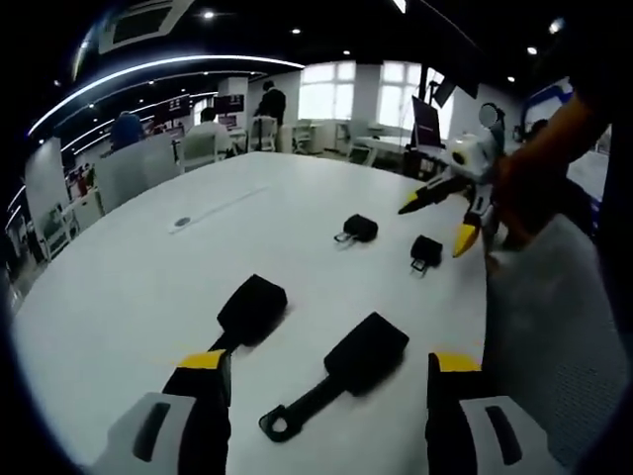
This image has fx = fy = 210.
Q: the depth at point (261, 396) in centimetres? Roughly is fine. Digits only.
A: 15
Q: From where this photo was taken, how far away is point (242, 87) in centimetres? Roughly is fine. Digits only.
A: 442
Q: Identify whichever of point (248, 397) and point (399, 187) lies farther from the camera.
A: point (399, 187)
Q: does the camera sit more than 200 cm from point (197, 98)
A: Yes.
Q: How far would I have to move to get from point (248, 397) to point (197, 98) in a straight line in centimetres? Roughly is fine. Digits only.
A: 732
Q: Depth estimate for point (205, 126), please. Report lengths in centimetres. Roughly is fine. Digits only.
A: 190
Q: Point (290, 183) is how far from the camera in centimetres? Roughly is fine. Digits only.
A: 60
